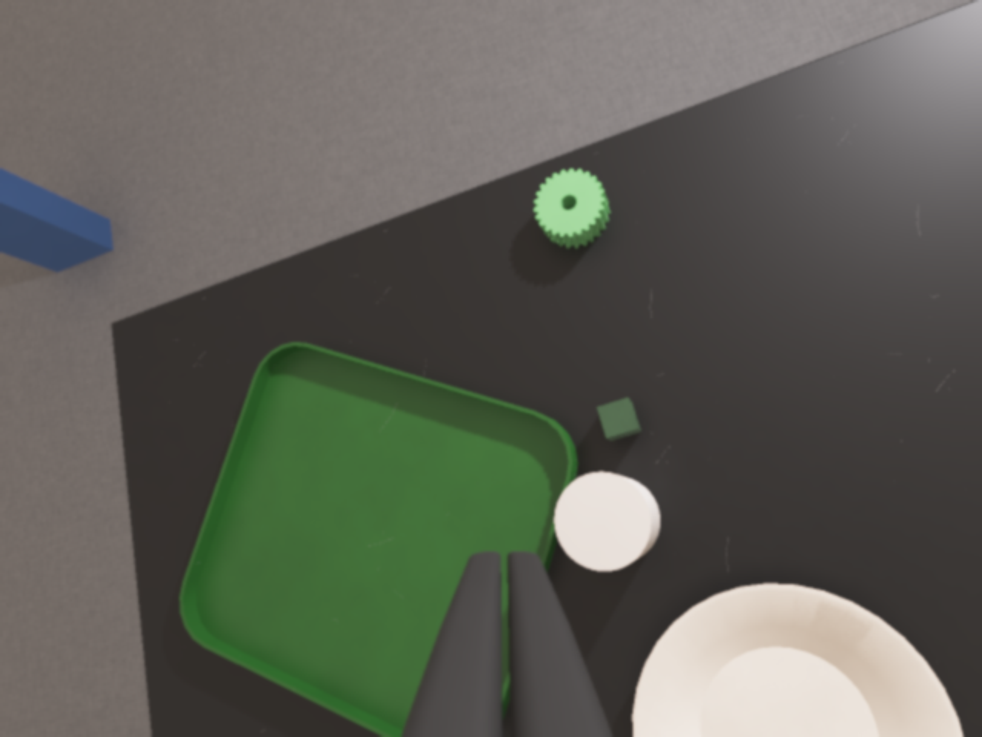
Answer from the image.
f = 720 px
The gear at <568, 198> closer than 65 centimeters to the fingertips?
Yes
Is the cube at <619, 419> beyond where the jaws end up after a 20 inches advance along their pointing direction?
No
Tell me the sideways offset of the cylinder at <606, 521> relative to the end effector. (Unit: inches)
Approximately 2.2 inches to the right.
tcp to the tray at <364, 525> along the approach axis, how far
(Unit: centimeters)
About 29.1 centimeters, forward only.
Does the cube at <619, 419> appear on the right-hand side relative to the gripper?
Yes
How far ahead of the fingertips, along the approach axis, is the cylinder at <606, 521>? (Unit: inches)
About 8.3 inches.
